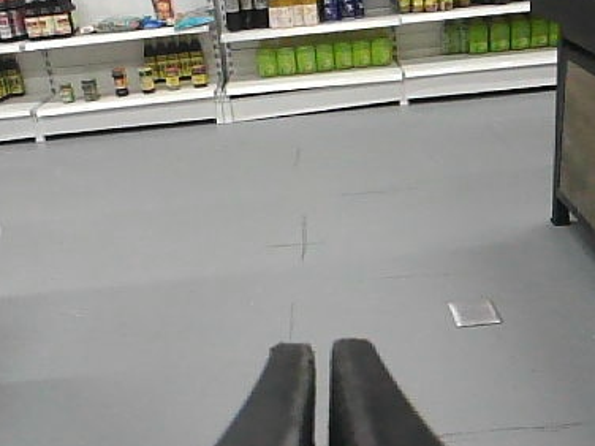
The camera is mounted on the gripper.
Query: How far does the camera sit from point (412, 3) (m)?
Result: 3.97m.
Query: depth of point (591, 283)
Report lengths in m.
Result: 2.09m.
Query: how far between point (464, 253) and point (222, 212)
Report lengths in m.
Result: 0.94m.
